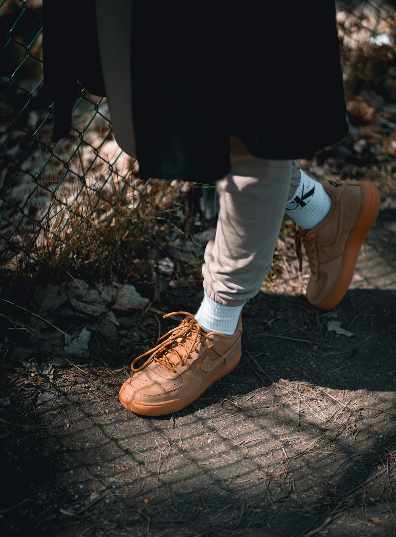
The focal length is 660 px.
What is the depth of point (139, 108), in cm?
99.2
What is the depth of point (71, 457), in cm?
113.5
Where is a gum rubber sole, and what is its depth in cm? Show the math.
Position in the image: (354, 243)
Edge pixels: (330, 309), (376, 185)
Apparent span = sqrt((376 - 330)^2 + (309 - 185)^2) = 132 px
Physical span: about 27.4 cm
Depth = focal length * physical span / apparent span = 660 * 27.4 / 132 = 137.0 cm
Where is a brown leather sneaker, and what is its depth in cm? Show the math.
Position in the image: (337, 241)
Edge pixels: (313, 305), (358, 181)
Apparent span = sqrt((358 - 313)^2 + (305 - 181)^2) = 132 px
Physical span: about 27.4 cm
Depth = focal length * physical span / apparent span = 660 * 27.4 / 132 = 137.0 cm
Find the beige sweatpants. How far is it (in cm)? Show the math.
Position in the image: (246, 225)
Edge pixels: (226, 304), (262, 159)
Apparent span = sqrt((262 - 226)^2 + (304 - 159)^2) = 149 px
Physical span: about 24.1 cm
Depth = focal length * physical span / apparent span = 660 * 24.1 / 149 = 106.8 cm
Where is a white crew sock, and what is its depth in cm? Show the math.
Position in the image: (309, 203)
Edge pixels: (304, 229), (313, 178)
Apparent span = sqrt((313 - 304)^2 + (229 - 178)^2) = 52 px
Physical span: about 10.3 cm
Depth = focal length * physical span / apparent span = 660 * 10.3 / 52 = 130.7 cm
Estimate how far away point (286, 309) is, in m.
1.472
